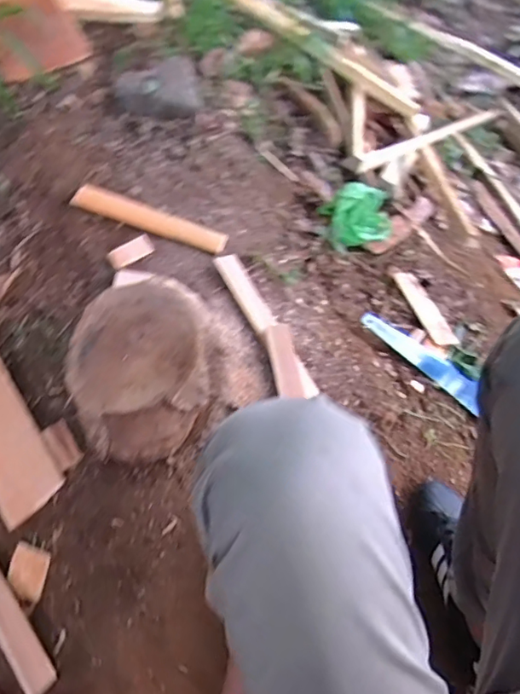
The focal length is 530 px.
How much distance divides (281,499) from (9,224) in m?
0.889

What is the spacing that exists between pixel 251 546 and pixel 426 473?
0.662m

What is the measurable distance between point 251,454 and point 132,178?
0.862 m

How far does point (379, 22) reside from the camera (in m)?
1.918

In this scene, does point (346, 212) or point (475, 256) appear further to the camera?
point (475, 256)

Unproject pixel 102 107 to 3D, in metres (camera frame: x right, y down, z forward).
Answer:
(-0.323, -0.491, 1.074)

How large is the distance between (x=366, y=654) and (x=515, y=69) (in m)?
2.553

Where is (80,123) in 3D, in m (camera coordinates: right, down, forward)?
(-0.363, -0.453, 1.055)

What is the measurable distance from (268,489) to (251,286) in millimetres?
662

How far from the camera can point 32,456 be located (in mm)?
770

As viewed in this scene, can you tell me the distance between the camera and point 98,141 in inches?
41.76

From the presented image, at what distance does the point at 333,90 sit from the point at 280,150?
0.352 metres

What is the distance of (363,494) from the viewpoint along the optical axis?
0.985 feet

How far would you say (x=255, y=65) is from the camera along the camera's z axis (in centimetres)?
125.4

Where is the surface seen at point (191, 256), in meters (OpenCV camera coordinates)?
(-0.126, -0.165, 0.964)

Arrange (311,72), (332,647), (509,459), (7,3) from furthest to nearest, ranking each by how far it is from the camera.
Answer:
(311,72)
(7,3)
(509,459)
(332,647)

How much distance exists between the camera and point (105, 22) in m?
1.187

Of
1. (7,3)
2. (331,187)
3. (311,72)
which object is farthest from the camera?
(311,72)

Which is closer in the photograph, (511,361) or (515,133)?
(511,361)

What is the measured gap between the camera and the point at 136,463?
748mm

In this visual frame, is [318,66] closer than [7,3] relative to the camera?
No

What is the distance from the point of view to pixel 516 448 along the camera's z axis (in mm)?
466

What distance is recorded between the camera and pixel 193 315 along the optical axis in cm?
71.5
